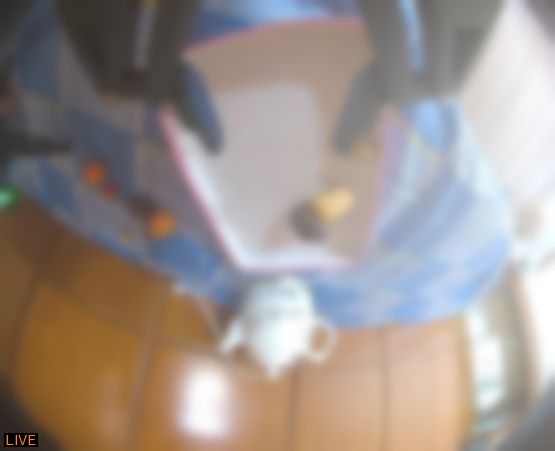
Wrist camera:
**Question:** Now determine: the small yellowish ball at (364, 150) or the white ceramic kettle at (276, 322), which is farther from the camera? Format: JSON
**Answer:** {"value": "white ceramic kettle"}

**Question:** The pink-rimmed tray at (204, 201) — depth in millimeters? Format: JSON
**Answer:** {"value_mm": 227}

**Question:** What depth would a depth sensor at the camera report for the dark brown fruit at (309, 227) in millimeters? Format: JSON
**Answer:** {"value_mm": 239}

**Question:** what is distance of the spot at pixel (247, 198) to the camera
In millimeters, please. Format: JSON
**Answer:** {"value_mm": 254}

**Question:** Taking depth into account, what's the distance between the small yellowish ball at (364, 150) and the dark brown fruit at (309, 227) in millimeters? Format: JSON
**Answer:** {"value_mm": 106}

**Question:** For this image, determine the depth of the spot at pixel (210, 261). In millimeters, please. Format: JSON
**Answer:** {"value_mm": 367}

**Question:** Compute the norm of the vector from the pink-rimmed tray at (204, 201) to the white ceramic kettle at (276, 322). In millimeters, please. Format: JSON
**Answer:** {"value_mm": 247}

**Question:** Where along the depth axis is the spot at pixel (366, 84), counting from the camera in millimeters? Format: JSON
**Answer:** {"value_mm": 65}

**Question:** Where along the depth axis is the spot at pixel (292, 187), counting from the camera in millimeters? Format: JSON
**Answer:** {"value_mm": 238}

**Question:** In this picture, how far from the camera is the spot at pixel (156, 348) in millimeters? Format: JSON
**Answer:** {"value_mm": 358}

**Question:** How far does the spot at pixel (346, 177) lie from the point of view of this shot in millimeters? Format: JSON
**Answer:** {"value_mm": 222}

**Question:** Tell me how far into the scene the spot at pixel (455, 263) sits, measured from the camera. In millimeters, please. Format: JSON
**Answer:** {"value_mm": 361}

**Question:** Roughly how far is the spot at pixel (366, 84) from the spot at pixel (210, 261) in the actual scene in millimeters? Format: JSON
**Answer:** {"value_mm": 369}

